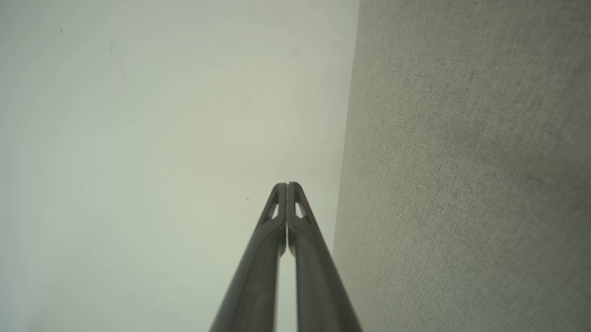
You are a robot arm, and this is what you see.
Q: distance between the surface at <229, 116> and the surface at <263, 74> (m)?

0.139 m

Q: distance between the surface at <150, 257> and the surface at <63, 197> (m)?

0.322 m

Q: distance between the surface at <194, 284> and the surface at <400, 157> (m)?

0.828 m

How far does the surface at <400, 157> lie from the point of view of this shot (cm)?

24.0 cm

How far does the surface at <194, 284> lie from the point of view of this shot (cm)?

78.2 cm

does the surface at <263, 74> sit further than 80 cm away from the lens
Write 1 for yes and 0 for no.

0

